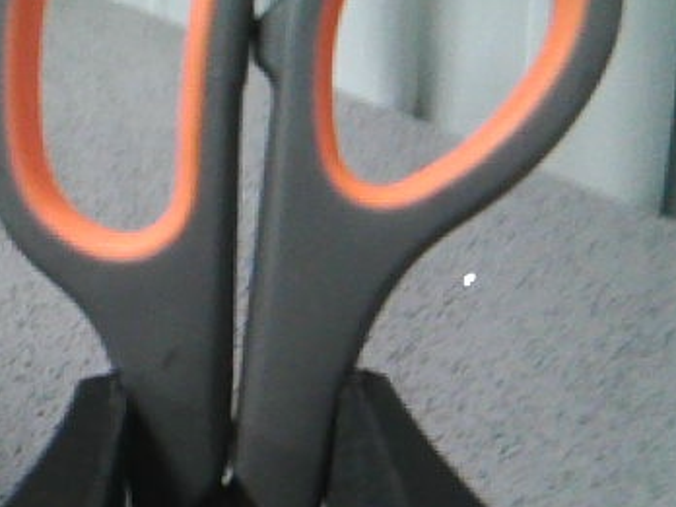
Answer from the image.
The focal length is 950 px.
[INFO] range to the scissors near x=197, y=309: 10.1 centimetres.
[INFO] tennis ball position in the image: Tennis ball not found.
